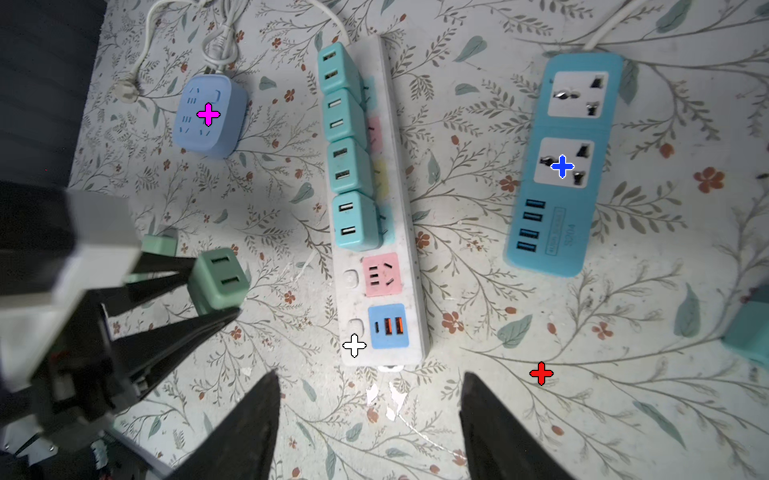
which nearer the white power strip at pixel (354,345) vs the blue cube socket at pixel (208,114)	white power strip
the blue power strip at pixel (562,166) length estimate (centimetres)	15.8
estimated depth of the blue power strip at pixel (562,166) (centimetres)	20.0
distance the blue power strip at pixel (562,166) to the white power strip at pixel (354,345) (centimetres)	21.6
